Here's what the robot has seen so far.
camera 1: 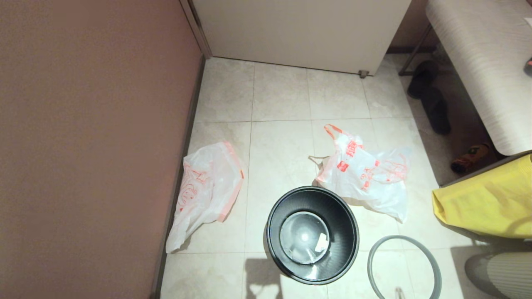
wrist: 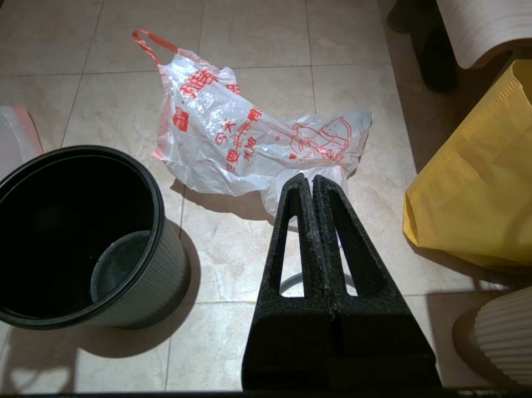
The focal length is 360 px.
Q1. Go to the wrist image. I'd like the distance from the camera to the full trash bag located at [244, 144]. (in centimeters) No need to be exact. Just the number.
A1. 62

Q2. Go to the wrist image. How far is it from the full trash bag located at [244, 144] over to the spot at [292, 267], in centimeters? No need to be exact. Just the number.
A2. 26

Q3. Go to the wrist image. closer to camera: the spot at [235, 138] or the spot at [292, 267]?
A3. spot at [235, 138]

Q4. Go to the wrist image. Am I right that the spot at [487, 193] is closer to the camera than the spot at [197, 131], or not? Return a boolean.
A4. True

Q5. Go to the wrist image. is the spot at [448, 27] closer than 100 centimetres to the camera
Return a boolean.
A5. True

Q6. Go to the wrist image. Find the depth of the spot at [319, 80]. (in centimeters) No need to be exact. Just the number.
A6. 88

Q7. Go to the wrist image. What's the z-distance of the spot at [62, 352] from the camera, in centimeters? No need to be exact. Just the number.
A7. 66

